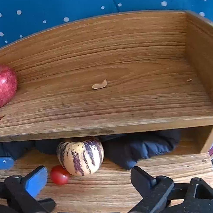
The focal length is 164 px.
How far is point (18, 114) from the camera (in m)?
0.192
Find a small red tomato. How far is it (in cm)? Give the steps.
Location: (59, 177)
Edge pixels: (51, 168), (67, 183)
Span in the image = √((67 − 51)² + (183 − 168)²) = 22 px
Actual span ≈ 2.5 cm
Distance = focal length × actual span ÷ span in the image = 164 × 2.5 ÷ 22 = 18.6 cm
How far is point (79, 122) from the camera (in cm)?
15.6
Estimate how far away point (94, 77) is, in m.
0.191
